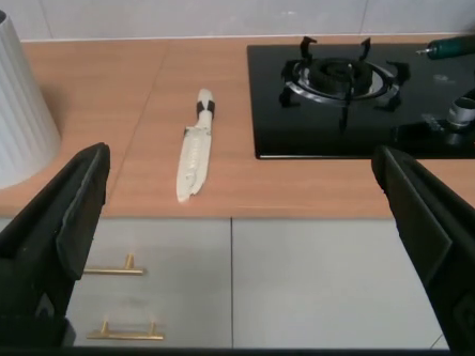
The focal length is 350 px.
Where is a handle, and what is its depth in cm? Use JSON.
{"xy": [98, 335], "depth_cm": 71.0}
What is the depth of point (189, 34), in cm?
93.7
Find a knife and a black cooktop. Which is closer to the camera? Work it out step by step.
Knife: at (194, 159), depth ≈ 50.2 cm
Black cooktop: at (346, 98), depth ≈ 63.1 cm
Comparison: 50.2 < 63.1
Closer: knife
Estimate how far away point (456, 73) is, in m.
0.706
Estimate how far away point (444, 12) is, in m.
0.903
